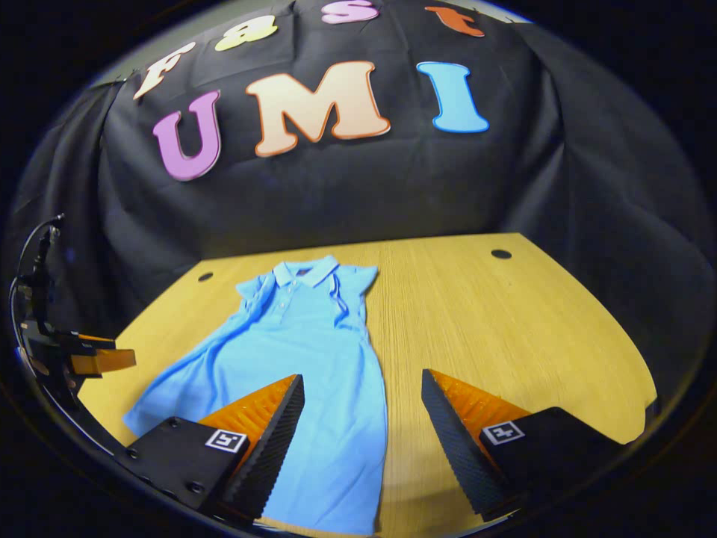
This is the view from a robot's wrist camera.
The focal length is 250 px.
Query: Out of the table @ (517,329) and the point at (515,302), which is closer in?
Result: The table @ (517,329)
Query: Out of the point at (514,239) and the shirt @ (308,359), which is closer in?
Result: The shirt @ (308,359)
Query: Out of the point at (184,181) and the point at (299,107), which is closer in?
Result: The point at (299,107)
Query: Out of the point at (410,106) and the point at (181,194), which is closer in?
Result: The point at (410,106)
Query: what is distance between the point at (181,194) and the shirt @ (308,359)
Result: ~70.8 cm
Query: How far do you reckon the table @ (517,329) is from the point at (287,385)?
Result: ~33.4 cm
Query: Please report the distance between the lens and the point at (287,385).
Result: ~12.0 cm
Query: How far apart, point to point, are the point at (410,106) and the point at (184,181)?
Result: ~71.2 cm
